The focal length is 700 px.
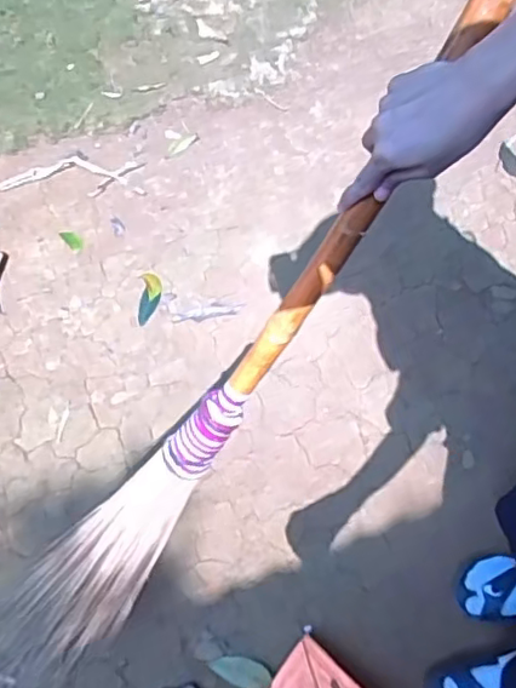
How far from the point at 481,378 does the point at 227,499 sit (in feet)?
1.720

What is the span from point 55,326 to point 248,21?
2.975 feet

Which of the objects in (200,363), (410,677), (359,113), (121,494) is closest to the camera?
(121,494)

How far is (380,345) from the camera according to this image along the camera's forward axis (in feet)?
4.454

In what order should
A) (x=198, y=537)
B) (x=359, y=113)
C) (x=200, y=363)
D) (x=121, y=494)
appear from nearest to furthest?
(x=121, y=494) → (x=198, y=537) → (x=200, y=363) → (x=359, y=113)

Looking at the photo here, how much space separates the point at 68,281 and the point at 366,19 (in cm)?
100.2

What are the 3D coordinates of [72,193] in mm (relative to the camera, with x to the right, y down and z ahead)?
(-418, -342, 1579)

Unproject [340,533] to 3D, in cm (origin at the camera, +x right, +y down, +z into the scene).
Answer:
(14.4, 32.1, 122.4)

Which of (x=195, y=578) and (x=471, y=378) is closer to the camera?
(x=195, y=578)

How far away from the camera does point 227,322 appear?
4.611 ft

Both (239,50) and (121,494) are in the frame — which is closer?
(121,494)

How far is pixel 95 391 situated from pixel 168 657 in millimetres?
475

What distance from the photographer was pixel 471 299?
54.67 inches

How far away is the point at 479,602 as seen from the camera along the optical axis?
3.649 ft

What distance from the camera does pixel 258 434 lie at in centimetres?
131.2

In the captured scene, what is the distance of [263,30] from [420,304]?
2.713ft

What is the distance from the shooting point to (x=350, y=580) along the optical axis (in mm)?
1190

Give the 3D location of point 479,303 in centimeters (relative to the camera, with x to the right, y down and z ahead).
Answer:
(44.9, -8.2, 138.5)

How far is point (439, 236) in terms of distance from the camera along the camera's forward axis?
144.0cm

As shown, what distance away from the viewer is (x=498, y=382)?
1313 millimetres

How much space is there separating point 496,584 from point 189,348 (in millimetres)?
684

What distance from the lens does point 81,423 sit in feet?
4.386

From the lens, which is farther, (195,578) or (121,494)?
(195,578)
